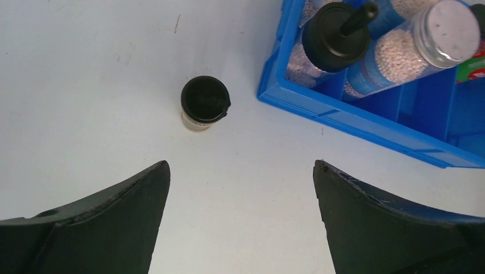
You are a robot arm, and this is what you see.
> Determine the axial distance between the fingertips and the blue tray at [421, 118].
Approx. 6.7 inches.
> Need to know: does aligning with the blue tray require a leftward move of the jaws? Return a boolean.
false
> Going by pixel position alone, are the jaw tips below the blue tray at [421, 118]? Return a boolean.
True.
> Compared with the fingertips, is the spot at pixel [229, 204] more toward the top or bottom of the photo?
Bottom.
